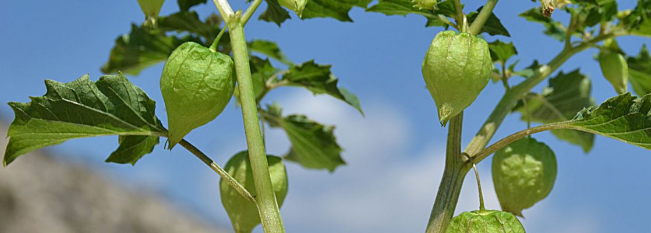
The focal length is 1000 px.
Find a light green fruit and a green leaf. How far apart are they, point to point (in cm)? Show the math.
Light green fruit: pixel (195, 88), depth: about 29.2 cm
Green leaf: pixel (87, 117), depth: about 33.0 cm
Difference in the image plane: about 4.2 cm
Depth difference = 33.0 - 29.2 = 3.8 cm
Distance = sqrt(difference in the image plane^2 + depth difference^2) = sqrt(4.2^2 + 3.8^2) = 5.7 cm
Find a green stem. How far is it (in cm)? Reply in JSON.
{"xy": [516, 138], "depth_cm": 30.9}
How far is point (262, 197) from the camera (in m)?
0.29
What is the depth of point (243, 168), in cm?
35.7
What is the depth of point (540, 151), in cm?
36.1
